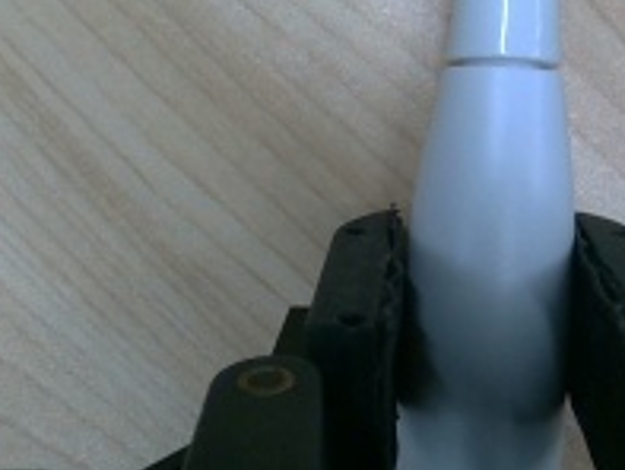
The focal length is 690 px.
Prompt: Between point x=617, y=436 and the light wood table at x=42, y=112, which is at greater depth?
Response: light wood table at x=42, y=112

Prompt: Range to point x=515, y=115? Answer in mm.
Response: 79

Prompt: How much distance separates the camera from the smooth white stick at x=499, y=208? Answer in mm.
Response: 79

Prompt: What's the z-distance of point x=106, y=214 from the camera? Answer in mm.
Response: 112

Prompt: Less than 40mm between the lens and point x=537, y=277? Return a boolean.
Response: False

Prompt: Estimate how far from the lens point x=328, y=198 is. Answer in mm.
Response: 108

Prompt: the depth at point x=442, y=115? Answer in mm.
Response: 84

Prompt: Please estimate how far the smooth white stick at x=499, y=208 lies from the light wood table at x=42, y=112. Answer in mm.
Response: 72

